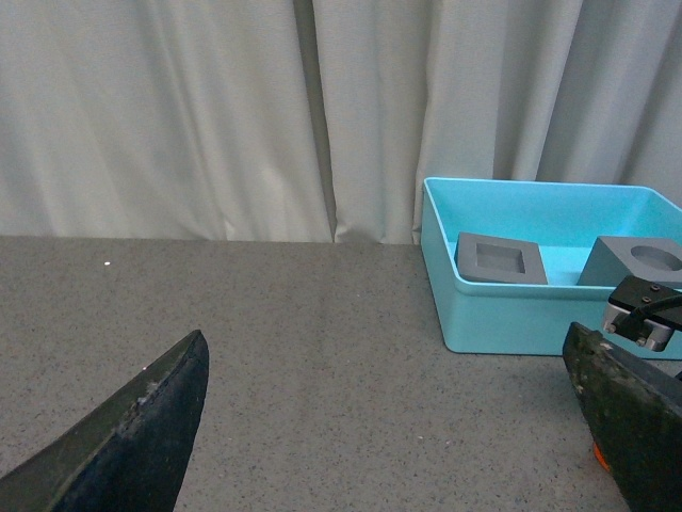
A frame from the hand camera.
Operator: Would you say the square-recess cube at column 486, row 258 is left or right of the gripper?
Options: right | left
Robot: right
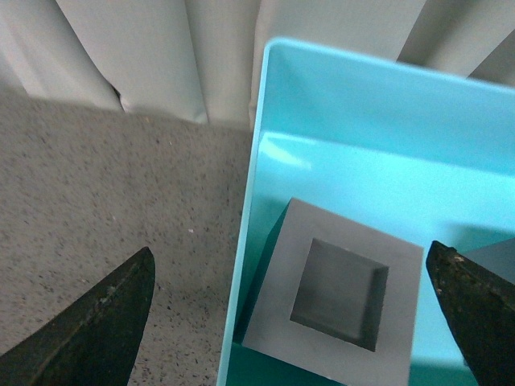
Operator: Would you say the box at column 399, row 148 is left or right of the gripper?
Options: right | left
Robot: right
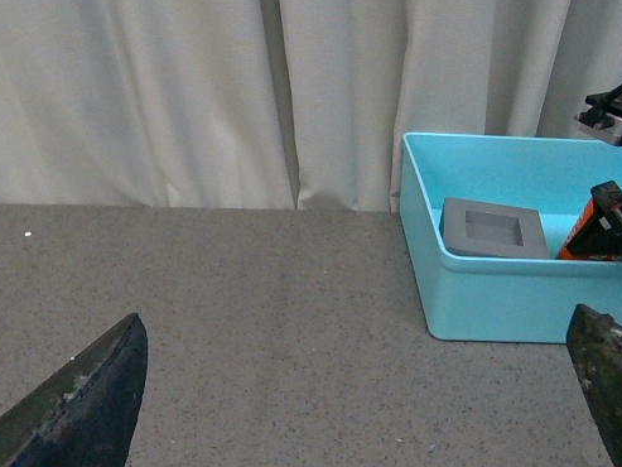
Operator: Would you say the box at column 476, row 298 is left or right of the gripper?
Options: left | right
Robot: right
